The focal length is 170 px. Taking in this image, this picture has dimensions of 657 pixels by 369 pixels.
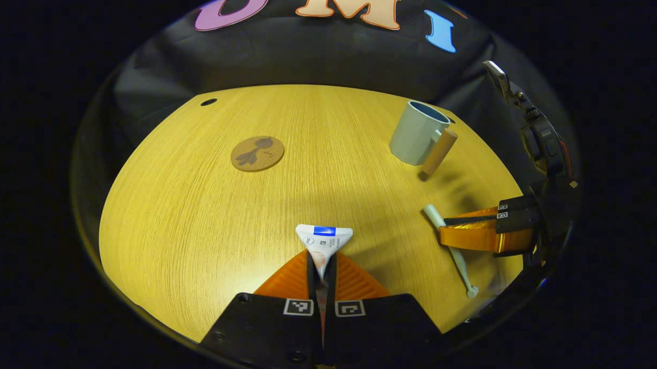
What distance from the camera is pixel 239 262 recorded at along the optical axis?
0.138 m

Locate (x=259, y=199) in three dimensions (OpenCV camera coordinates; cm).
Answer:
(-8.2, 2.0, 18.9)

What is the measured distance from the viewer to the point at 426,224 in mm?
192

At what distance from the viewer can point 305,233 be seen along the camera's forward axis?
0.140 metres

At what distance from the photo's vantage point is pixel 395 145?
26.0cm

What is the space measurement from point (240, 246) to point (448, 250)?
9.86 inches

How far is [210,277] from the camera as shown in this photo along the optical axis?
119 mm

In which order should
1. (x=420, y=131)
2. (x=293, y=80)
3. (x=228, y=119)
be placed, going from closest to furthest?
(x=420, y=131), (x=228, y=119), (x=293, y=80)

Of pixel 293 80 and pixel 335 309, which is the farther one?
pixel 293 80

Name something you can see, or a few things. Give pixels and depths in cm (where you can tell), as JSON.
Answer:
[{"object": "round wooden table", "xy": [197, 218], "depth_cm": 15.7}, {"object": "toothbrush", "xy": [453, 251], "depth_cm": 15.4}, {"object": "similar mount", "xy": [539, 128]}, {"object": "round coaster", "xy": [257, 153], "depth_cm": 23.3}, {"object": "white toothpaste tube", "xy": [323, 242], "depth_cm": 13.4}]

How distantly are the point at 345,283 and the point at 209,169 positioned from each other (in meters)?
0.239

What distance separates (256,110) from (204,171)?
213 millimetres

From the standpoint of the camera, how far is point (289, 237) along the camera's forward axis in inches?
6.49

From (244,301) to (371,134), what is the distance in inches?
13.02

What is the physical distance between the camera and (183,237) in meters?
0.138

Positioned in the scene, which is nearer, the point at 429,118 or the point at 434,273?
the point at 434,273

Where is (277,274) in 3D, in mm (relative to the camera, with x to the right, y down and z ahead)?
(-35, 71, 99)

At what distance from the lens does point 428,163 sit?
0.688ft
